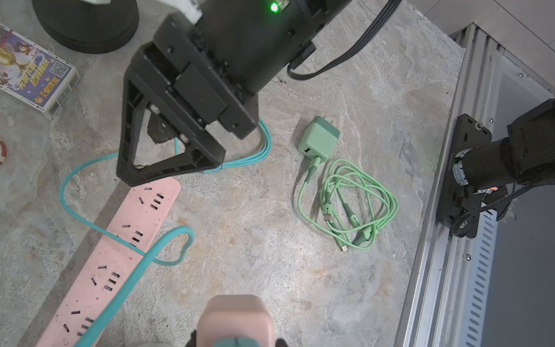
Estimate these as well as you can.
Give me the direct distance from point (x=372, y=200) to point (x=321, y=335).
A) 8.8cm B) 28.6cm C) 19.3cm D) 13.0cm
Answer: C) 19.3cm
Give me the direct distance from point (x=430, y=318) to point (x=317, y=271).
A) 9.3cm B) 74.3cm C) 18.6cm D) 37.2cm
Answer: C) 18.6cm
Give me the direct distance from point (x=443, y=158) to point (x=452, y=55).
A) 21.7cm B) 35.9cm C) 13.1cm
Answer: A) 21.7cm
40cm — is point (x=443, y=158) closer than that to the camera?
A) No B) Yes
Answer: A) No
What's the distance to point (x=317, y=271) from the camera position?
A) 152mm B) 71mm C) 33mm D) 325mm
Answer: D) 325mm
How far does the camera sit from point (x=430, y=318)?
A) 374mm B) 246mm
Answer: A) 374mm
